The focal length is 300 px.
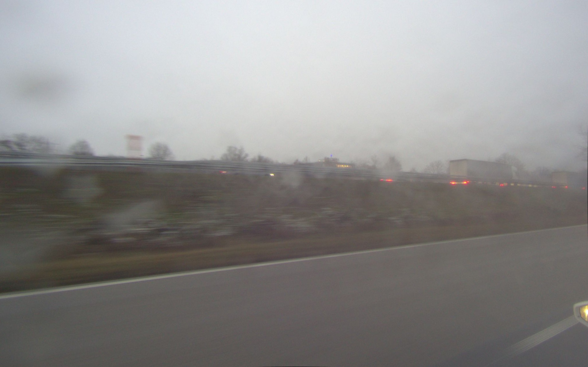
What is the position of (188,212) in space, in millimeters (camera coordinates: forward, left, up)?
(14683, 5254, -1250)

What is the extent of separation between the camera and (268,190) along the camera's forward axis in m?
18.3

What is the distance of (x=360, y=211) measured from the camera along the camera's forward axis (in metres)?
20.1

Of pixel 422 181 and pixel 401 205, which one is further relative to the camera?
pixel 422 181

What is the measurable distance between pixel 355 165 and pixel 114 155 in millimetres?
16688

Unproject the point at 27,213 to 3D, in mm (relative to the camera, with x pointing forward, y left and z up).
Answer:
(11905, 10622, -1074)

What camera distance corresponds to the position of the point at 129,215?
1321 cm

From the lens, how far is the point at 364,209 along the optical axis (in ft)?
67.5

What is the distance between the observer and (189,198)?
15.4 meters

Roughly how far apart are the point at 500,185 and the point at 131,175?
3705 cm

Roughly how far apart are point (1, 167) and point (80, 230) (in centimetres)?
519

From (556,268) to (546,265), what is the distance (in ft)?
1.24

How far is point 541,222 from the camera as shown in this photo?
43.5 ft

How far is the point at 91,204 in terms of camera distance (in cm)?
1313

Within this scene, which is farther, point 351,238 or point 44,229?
point 44,229

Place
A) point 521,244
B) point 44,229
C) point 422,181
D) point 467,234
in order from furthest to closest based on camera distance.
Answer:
point 422,181 > point 44,229 > point 467,234 > point 521,244

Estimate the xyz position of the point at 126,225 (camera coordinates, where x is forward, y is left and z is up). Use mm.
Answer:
(12794, 7223, -1622)

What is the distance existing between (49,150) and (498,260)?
2009 cm

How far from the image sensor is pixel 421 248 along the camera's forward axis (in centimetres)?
732

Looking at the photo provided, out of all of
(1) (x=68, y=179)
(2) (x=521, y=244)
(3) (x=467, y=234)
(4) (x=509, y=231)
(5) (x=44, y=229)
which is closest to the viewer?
(2) (x=521, y=244)

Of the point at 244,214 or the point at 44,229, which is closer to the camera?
the point at 44,229

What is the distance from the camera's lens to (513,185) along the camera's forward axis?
36529 millimetres

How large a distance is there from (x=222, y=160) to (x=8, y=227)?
33.5ft
